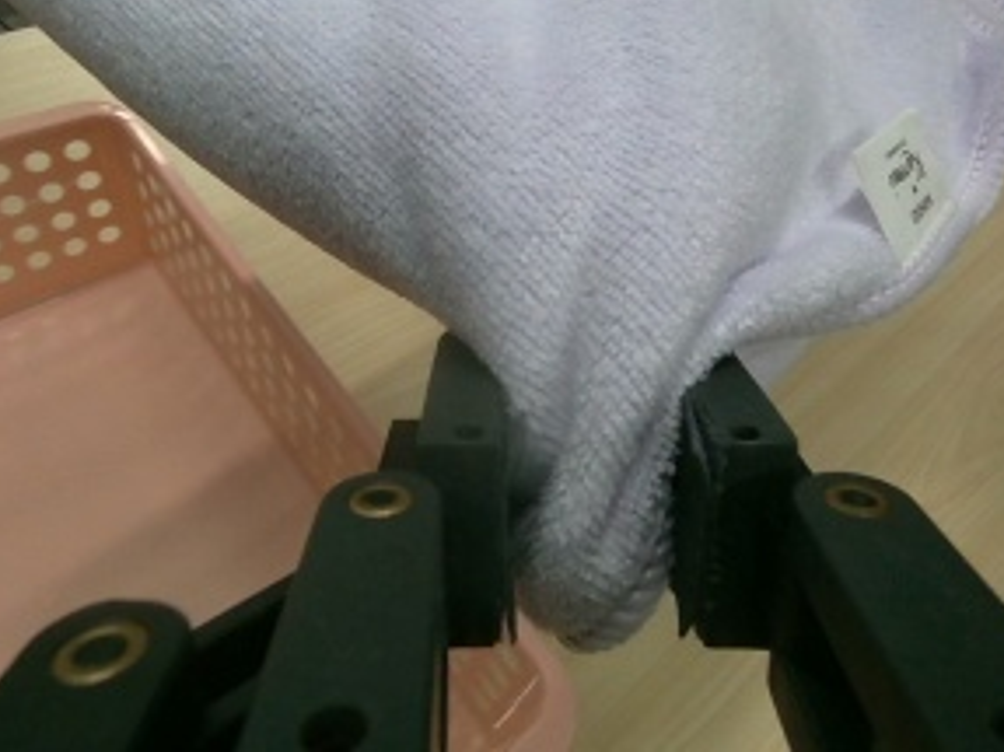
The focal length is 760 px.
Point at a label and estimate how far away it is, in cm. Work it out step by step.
Pixel: (900, 187)
Endpoints: (878, 130), (933, 239)
Size in pixels = √((933 − 878)² + (239 − 130)²) = 122 px
True size ≈ 1.9 cm
Distance from the camera = focal length × true size ÷ size in pixels = 760 × 1.9 ÷ 122 = 11.8 cm
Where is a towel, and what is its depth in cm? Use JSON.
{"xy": [603, 491], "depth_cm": 8.8}
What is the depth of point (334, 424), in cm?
25.4
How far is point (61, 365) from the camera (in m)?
0.32
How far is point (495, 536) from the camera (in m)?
0.08
